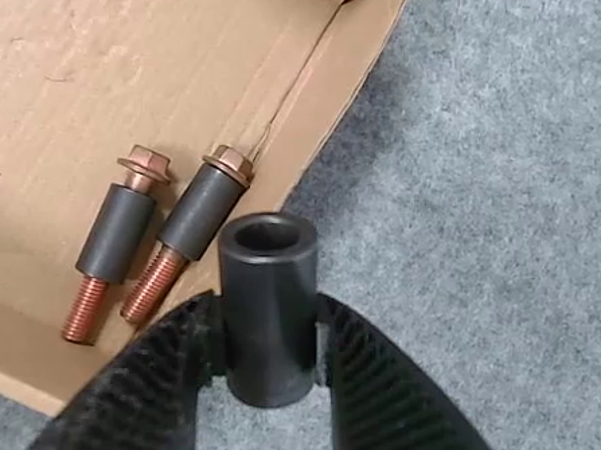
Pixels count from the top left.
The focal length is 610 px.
Question: Looking at this photo, what's the depth of point (283, 263)? In metres, please.
Answer: 0.116 metres from the camera.

Question: Could you check which is nearer to the camera, point (257, 157) or point (342, 415)?
Answer: Should be point (342, 415).

Question: So how far away from us is point (265, 258) in this picture? In metres, please.
Answer: Maybe 0.115 metres.

Question: In this image, is point (55, 69) over 0.5 metres away from the camera? Yes or no?
Answer: No.

